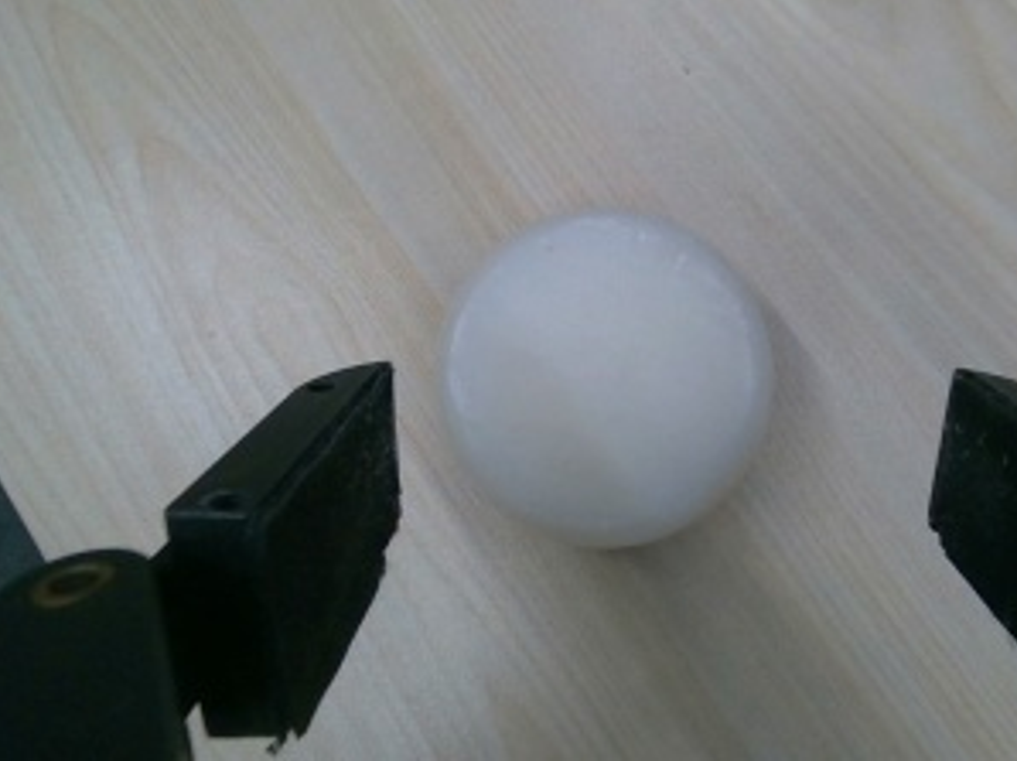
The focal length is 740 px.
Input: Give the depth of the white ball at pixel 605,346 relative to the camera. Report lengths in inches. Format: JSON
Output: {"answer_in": 5.4}
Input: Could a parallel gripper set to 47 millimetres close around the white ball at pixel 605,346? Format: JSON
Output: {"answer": false}
